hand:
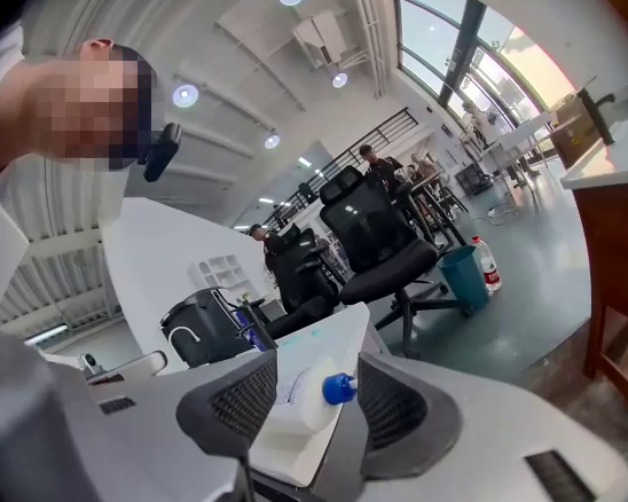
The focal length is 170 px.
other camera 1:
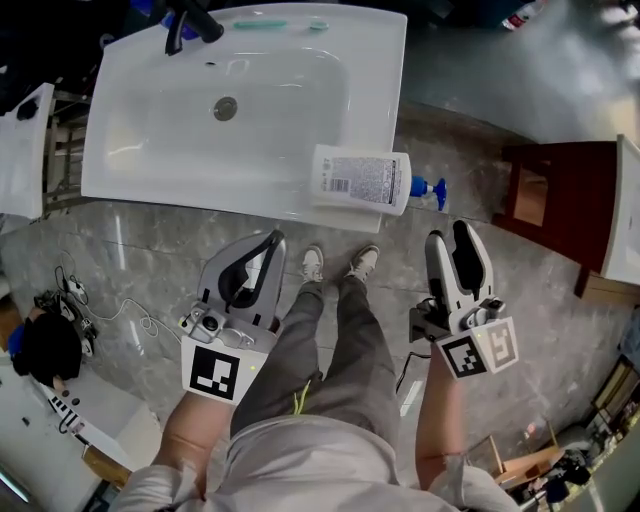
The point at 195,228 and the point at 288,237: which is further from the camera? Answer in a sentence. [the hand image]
My answer is the point at 195,228.

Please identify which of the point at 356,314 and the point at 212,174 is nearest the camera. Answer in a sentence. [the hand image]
Pretty sure it's the point at 356,314.

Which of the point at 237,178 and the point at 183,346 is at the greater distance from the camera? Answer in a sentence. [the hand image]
The point at 237,178 is more distant.

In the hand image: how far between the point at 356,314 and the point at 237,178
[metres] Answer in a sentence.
That's roughly 8.32 m.

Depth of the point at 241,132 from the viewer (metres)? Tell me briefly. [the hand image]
Maybe 5.42 m.

